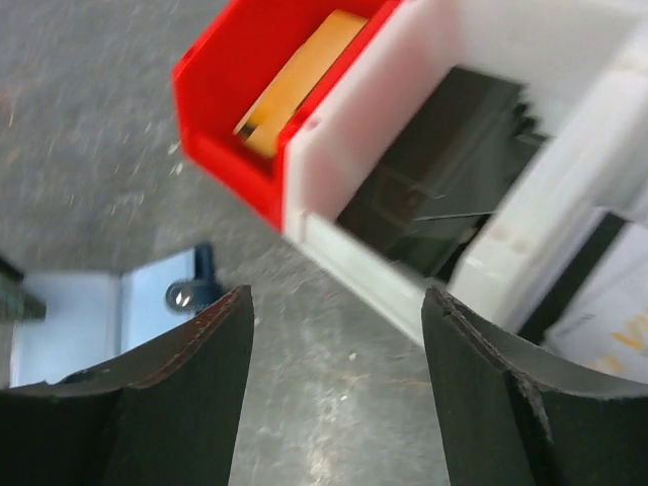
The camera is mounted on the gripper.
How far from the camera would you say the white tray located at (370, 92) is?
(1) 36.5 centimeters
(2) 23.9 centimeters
2
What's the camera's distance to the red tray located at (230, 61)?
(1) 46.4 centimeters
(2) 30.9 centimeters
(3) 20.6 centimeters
2
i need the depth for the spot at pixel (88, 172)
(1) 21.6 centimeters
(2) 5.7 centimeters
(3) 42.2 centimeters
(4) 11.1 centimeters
3
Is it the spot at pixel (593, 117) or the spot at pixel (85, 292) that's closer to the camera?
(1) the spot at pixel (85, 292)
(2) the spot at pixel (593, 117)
2
